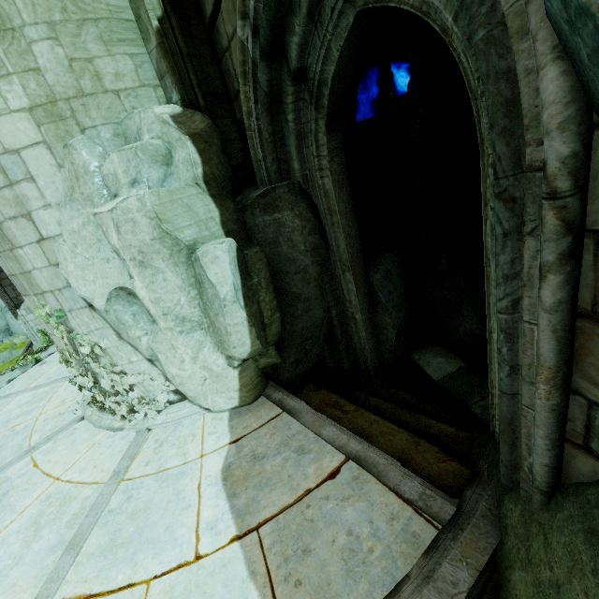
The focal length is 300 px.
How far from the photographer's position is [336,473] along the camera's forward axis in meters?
3.76

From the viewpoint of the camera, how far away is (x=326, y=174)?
14.6 ft

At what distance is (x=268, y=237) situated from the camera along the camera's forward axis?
4.65 metres

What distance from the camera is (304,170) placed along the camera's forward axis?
178 inches

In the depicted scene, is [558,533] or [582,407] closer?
[582,407]

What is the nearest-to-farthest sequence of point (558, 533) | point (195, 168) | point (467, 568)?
1. point (558, 533)
2. point (467, 568)
3. point (195, 168)

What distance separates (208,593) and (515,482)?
3122mm

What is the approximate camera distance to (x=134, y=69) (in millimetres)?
4145

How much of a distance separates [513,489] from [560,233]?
2.44 meters

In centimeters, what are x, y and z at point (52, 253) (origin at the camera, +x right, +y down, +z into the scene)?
(-375, -70, 455)

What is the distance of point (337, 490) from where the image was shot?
3555 millimetres

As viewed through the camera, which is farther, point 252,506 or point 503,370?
point 252,506

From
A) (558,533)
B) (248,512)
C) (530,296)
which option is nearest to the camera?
(530,296)

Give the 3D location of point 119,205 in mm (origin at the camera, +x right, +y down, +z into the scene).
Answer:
(-2237, -1168, 3719)

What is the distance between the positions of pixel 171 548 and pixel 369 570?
227 cm

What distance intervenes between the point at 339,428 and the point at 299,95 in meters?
4.63

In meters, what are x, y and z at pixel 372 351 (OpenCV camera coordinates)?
(1.36, 0.97, 5.61)

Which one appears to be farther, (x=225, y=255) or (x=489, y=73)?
(x=225, y=255)

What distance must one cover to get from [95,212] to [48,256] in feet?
4.75

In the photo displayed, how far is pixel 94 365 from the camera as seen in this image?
5.18m

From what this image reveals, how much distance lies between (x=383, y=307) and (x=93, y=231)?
4.64 m

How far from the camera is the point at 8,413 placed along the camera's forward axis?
301 inches

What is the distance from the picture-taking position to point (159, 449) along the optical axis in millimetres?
4984
